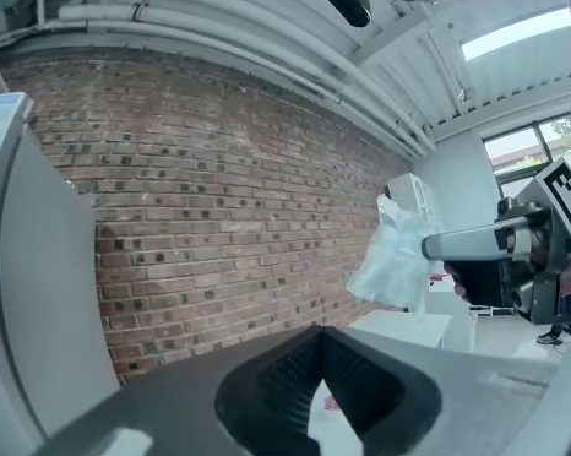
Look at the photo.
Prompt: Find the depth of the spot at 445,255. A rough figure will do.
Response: approx. 13 cm

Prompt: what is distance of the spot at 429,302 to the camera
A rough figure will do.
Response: approx. 130 cm

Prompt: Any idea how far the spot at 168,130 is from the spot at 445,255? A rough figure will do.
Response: approx. 109 cm

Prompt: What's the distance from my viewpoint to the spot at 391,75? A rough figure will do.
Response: approx. 137 cm

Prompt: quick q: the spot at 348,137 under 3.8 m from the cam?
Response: yes

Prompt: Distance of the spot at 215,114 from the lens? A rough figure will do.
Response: approx. 93 cm

